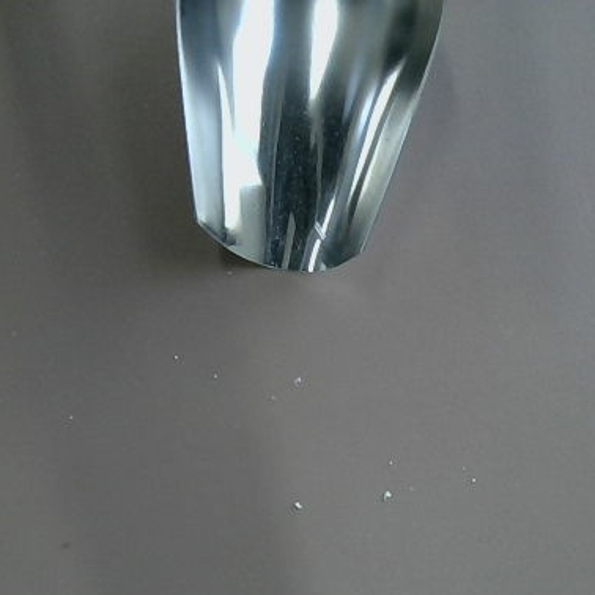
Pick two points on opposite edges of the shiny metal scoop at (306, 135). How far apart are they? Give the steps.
Actual span ≈ 8.2 cm
Edge pixels: (188, 135), (405, 135)
Span in pixels = 405 − 188 = 217 px
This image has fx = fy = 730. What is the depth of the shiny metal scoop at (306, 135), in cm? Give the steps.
Distance = focal length × actual span ÷ span in pixels = 730 × 8.2 ÷ 217 = 27.6 cm
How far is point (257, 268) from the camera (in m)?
0.308
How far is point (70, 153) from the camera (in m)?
0.307
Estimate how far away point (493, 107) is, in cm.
29.7
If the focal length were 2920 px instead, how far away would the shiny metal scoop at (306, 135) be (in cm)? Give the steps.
Distance = focal length × actual span ÷ span in pixels = 2920 × 8.2 ÷ 217 = 110.3 cm
